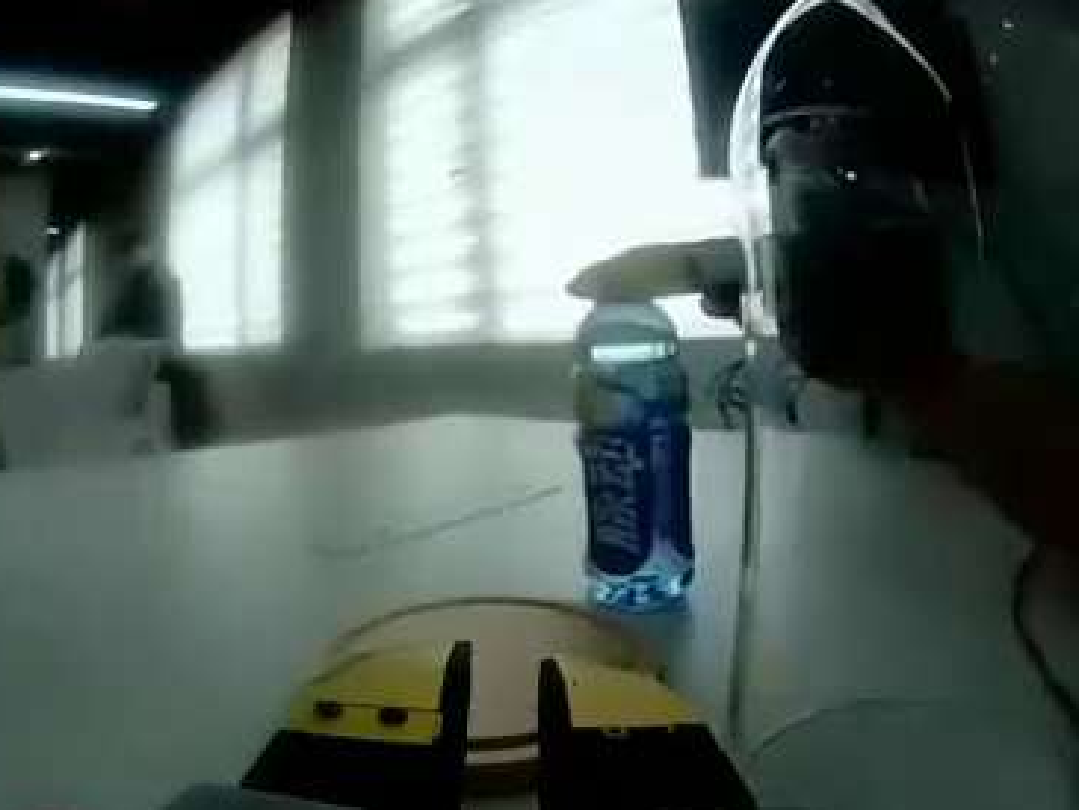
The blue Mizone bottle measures 2.5 inches across.
